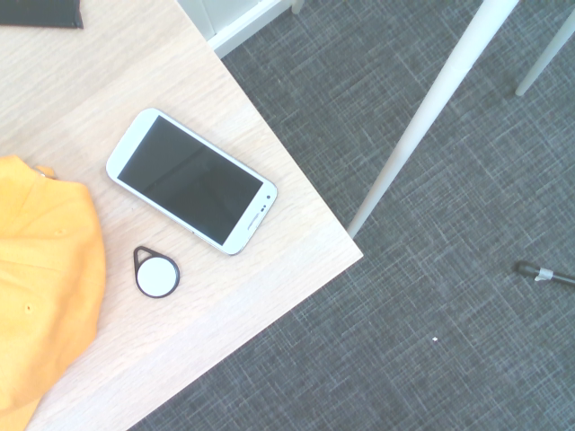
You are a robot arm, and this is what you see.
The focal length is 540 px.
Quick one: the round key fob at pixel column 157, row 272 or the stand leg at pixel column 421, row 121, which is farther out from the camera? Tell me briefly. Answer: The stand leg is deeper.
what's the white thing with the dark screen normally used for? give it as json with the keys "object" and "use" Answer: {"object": "smartphone", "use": "making calls, sending messages and using apps"}
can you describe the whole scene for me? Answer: it's a view from above of the corner of a light wooden table, with a white smartphone, a round tag with a dark rim and a yellow-orange fabric item on it. below is a dark grey textured carpet, with pale metal legs and part of a dark cable showing on the right.
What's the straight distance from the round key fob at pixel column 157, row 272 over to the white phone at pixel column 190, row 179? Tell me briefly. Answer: I get 3 inches.
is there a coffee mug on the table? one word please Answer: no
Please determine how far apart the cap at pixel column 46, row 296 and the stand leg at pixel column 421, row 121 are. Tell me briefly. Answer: My estimate is 15 inches.
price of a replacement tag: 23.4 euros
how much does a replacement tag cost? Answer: 23.4 euros
